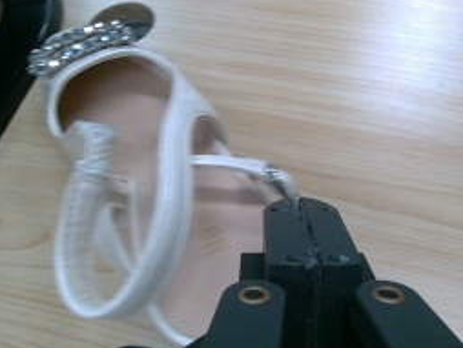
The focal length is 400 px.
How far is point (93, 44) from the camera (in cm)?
20.6
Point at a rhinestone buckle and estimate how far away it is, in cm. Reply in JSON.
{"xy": [73, 42], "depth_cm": 21.0}
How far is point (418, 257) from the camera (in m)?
0.186
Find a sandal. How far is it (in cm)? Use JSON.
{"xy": [144, 194], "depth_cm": 19.3}
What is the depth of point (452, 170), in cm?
20.9
